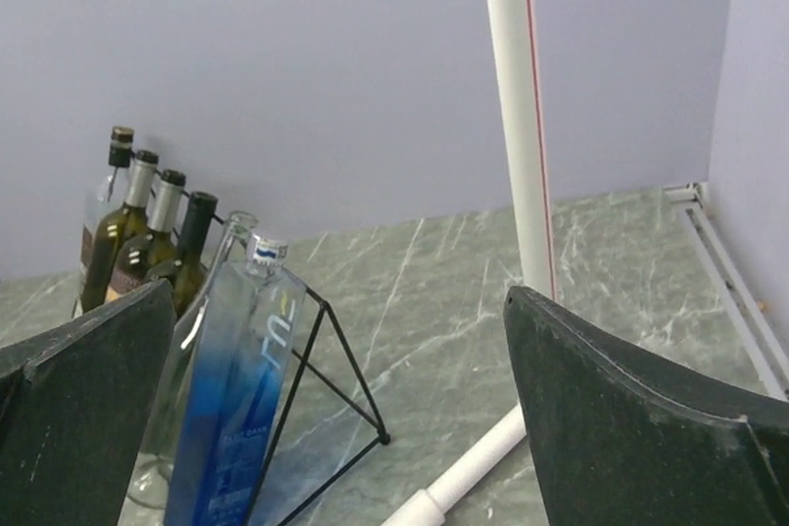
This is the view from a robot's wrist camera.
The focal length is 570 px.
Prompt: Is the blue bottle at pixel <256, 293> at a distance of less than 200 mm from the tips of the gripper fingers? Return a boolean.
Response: false

